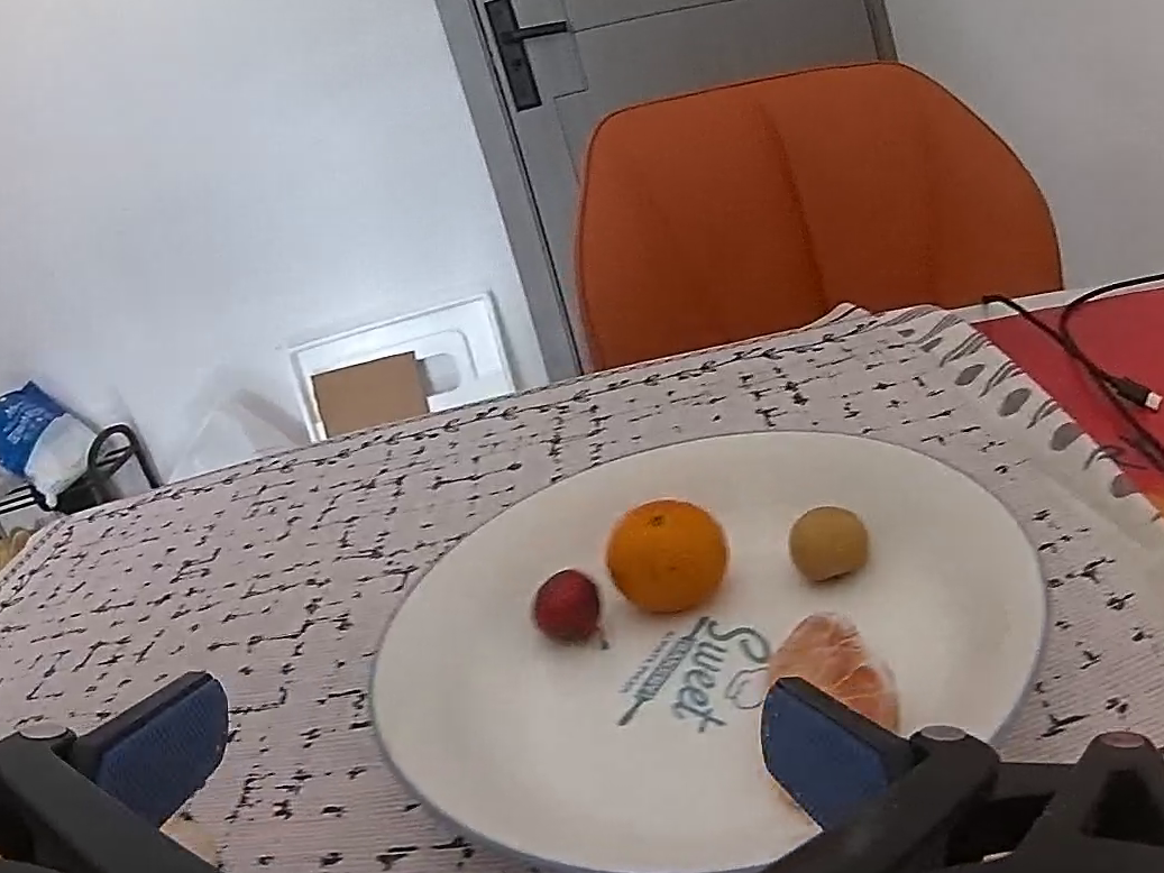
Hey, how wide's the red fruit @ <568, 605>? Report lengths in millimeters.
Maybe 24 mm.
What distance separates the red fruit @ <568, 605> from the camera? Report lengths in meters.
The red fruit @ <568, 605> sits about 0.283 m away.
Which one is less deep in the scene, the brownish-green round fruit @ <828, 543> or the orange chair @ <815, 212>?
The closer one is the brownish-green round fruit.
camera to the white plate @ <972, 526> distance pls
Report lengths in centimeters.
The white plate @ <972, 526> sits about 23.2 cm away.
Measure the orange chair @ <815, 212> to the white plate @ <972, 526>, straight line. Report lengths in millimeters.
About 594 mm, straight-line.
